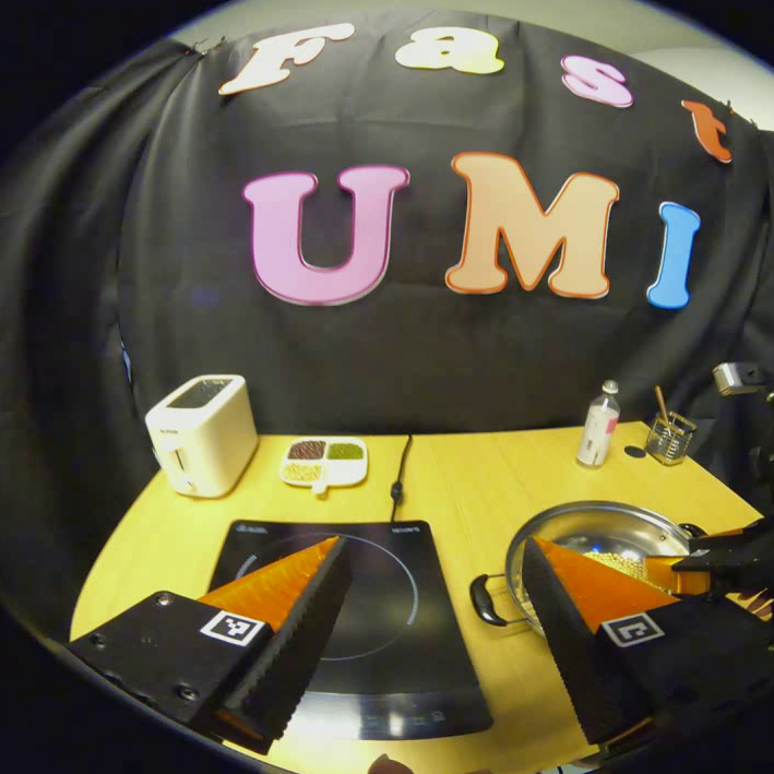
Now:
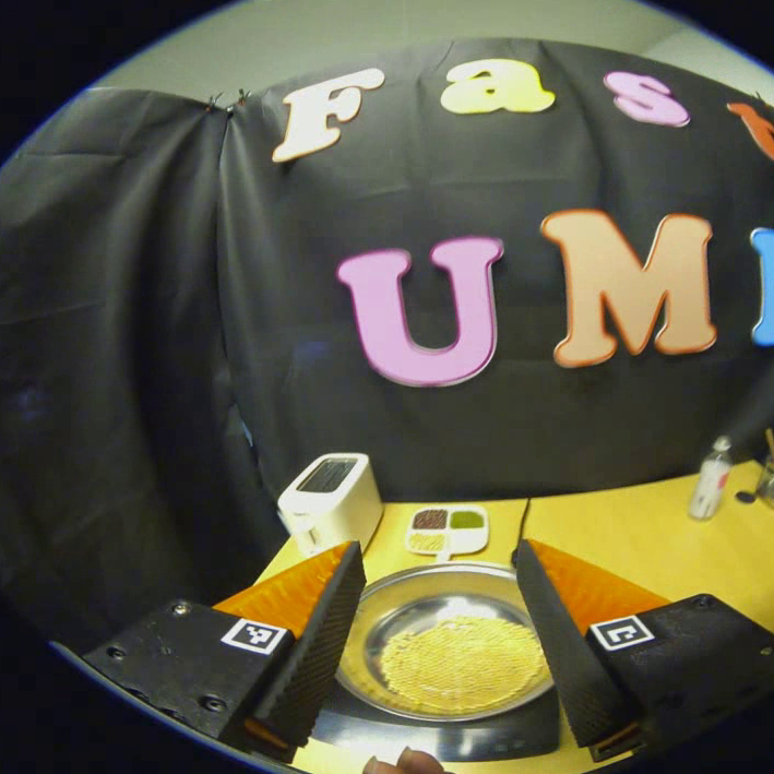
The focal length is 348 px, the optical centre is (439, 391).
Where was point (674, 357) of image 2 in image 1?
[566, 300]
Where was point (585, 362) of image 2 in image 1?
[475, 291]
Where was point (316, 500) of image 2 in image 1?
[184, 415]
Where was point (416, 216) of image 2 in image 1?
[334, 146]
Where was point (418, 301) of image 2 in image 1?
[317, 221]
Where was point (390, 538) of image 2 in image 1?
[264, 468]
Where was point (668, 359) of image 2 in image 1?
[560, 302]
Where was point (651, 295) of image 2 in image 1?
[548, 238]
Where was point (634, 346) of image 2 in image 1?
[526, 282]
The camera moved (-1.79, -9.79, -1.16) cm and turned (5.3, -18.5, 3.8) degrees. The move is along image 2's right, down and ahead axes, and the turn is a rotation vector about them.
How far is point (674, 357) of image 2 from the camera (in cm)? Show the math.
In image 1: (566, 300)
Lens distortion: too large to triangulate
Estimated depth ≈ 56.8 cm
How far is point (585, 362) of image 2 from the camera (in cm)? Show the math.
In image 1: (475, 291)
Lens distortion: too large to triangulate
Estimated depth ≈ 59.8 cm
